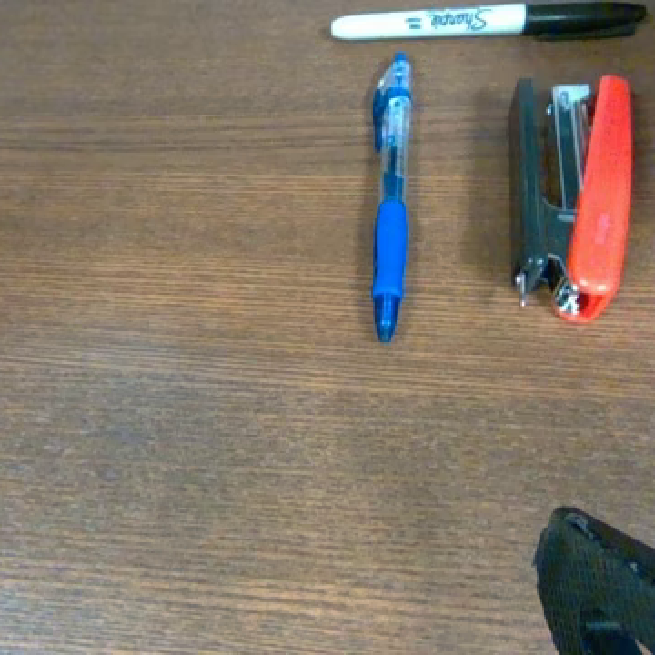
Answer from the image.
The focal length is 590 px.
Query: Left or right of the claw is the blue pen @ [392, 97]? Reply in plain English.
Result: Right, no doubt.
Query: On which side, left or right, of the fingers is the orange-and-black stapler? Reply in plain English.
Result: For the orange-and-black stapler, it's right.
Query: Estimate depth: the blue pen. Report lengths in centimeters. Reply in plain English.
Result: About 25.1 cm.
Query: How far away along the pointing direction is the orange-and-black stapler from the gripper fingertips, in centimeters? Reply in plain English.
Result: It's 13.8 cm.
